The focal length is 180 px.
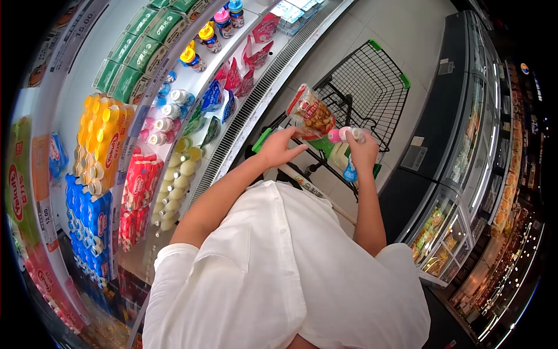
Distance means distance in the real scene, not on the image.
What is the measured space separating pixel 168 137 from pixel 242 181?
39.0 cm

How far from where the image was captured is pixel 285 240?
289mm

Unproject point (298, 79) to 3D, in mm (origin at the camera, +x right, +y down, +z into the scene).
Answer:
(176, -980, 1502)

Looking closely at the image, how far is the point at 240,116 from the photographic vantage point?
3.165ft

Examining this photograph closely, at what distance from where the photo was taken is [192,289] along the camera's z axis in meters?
0.198

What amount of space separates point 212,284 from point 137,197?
58.6cm

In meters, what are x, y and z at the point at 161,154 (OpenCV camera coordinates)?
(-0.499, -0.116, 0.633)

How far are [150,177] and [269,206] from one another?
0.544 meters

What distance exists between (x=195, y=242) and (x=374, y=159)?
20.16 inches

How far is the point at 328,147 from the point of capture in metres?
0.823

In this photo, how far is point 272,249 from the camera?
274 mm

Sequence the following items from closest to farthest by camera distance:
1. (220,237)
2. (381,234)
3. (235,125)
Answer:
(220,237), (381,234), (235,125)

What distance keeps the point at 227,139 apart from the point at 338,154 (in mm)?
627

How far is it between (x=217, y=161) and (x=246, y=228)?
810 mm

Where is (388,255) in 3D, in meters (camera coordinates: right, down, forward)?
(0.224, 0.150, 0.299)

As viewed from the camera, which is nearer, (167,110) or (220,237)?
(220,237)

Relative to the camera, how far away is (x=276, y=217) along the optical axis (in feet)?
1.073

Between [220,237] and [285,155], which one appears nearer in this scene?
[220,237]

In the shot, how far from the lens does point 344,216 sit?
652mm

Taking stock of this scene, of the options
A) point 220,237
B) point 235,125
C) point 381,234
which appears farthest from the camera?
point 235,125

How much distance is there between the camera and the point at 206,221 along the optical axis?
0.359 m

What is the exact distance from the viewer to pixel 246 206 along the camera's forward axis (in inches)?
15.62
